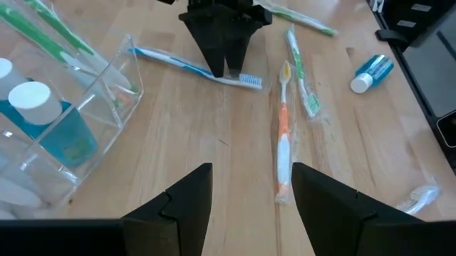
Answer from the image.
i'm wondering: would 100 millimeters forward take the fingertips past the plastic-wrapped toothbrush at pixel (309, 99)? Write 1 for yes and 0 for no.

0

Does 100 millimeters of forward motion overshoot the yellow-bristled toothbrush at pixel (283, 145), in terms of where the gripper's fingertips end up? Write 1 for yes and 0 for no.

0

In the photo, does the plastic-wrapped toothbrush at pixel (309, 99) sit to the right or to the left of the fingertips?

Right.

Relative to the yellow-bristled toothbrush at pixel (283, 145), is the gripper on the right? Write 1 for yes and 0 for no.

0

